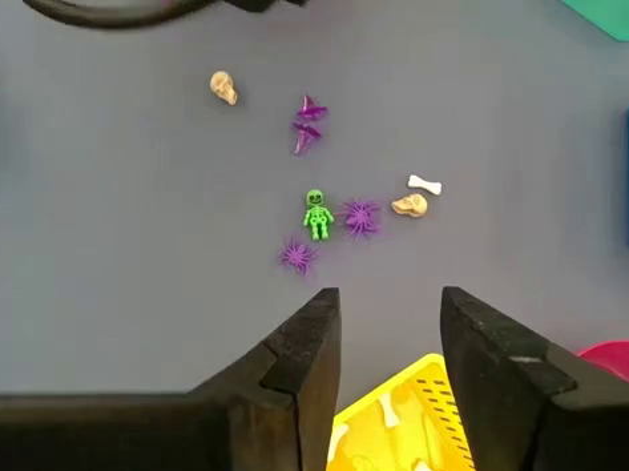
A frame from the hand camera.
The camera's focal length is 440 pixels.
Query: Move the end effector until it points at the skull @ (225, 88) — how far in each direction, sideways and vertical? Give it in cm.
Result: Approximately 10.2cm to the left and 4.7cm up.
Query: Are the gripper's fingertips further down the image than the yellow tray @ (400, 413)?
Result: No.
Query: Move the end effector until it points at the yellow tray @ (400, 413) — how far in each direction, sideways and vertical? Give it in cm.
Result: Approximately 2.1cm to the right and 15.6cm down.
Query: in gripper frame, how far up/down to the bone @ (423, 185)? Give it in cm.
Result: It's 2.1cm down in the gripper's frame.
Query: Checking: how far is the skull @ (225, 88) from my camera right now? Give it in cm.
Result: Somewhere near 30.7cm.
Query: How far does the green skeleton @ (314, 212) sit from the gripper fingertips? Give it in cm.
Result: About 19.8cm.
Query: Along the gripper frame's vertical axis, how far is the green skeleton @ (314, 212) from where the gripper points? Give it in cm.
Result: Go 3.3cm down.
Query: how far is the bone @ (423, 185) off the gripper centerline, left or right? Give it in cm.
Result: My estimate is 4.0cm to the right.
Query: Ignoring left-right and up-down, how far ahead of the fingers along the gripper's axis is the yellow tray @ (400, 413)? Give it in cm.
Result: 13.5cm along the approach axis.
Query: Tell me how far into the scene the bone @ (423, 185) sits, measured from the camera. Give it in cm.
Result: It's 32.1cm away.
